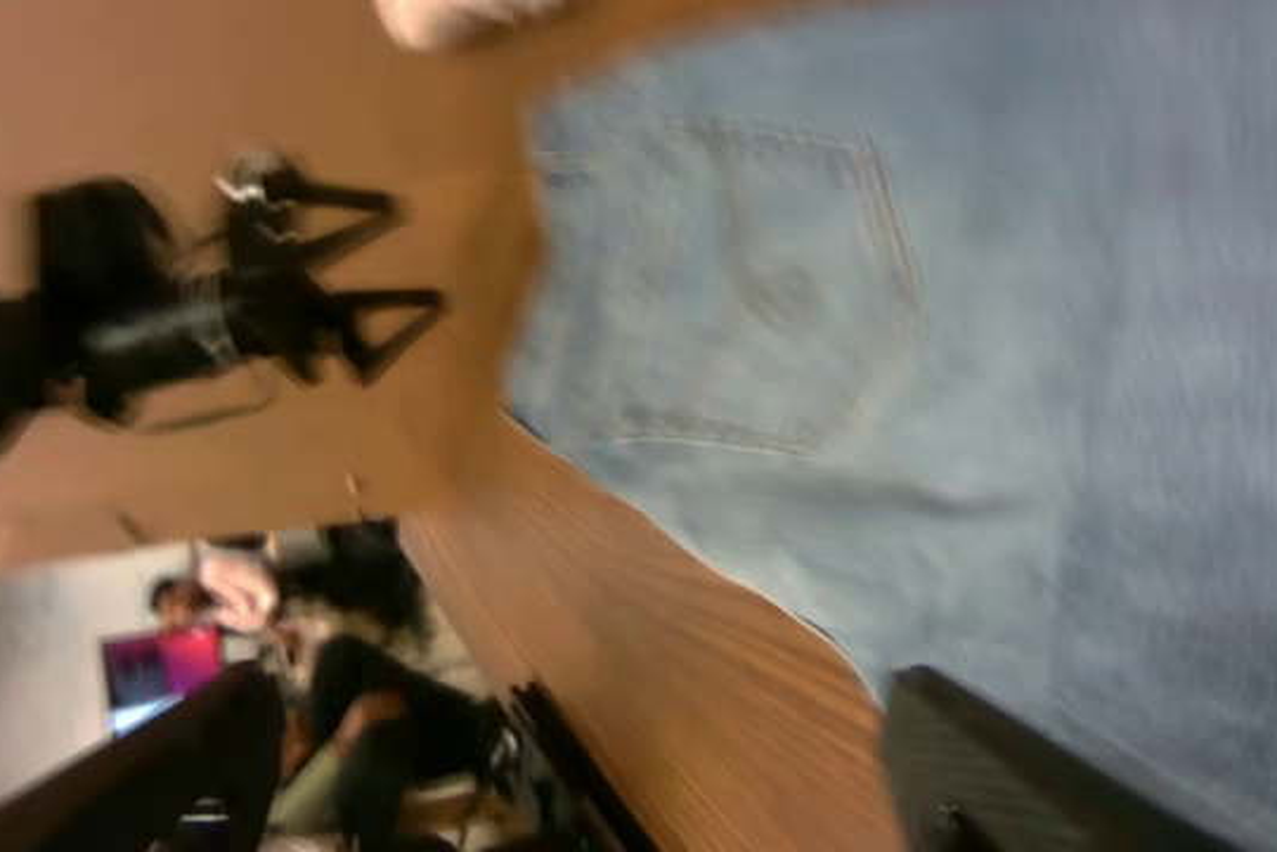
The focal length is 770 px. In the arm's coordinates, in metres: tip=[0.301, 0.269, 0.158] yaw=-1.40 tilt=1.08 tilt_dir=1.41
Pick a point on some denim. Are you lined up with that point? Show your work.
Denim: at (932, 339)
Going straight down, the gripper lands at: (1235, 524)
Offset right in the picture ≈ -0.086 m
Offset up in the picture ≈ 0.041 m
Picture right, in the arm's axes = (cos(yaw), sin(yaw)) = (cos(-1.40), sin(-1.40)) = (0.170, -0.985)
Picture up, in the arm's axes = (-sin(yaw), cos(yaw)) = (0.985, 0.170)
Move = offset right × picture right + offset up × picture up = -0.086 × (0.170, -0.985) + 0.041 × (0.985, 0.170) = (0.026, 0.092) m
Goal = tip + move = (0.301, 0.269) + (0.026, 0.092) = (0.327, 0.361) m
Distance to move = √(0.026² + 0.092²) = 0.096 m
Lined up (within 0.02 m)? 0.096 ≥ 0.02, so no
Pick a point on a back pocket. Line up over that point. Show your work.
Back pocket: at (774, 297)
Going straight down, the gripper lands at: (1235, 524)
Offset right in the picture ≈ -0.148 m
Offset up in the picture ≈ 0.056 m
Picture right, in the arm's axes = (cos(yaw), sin(yaw)) = (cos(-1.40), sin(-1.40)) = (0.170, -0.985)
Picture up, in the arm's axes = (-sin(yaw), cos(yaw)) = (0.985, 0.170)
Move = offset right × picture right + offset up × picture up = -0.148 × (0.170, -0.985) + 0.056 × (0.985, 0.170) = (0.030, 0.155) m
Goal = tip + move = (0.301, 0.269) + (0.030, 0.155) = (0.331, 0.424) m
Distance to move = √(0.030² + 0.155²) = 0.158 m
Lined up to begin with (within 0.02 m)? 0.158 ≥ 0.02, so no
